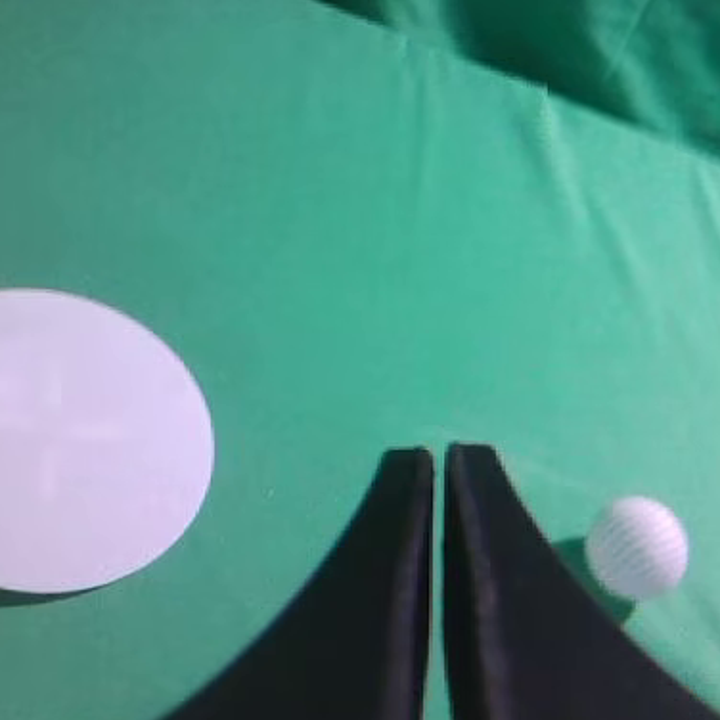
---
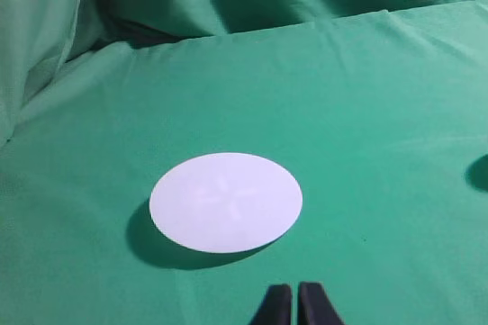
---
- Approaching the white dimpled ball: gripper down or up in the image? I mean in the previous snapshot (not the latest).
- down
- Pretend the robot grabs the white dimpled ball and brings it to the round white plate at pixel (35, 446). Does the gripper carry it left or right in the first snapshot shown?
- left
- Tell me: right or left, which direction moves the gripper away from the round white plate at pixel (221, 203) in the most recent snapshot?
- right
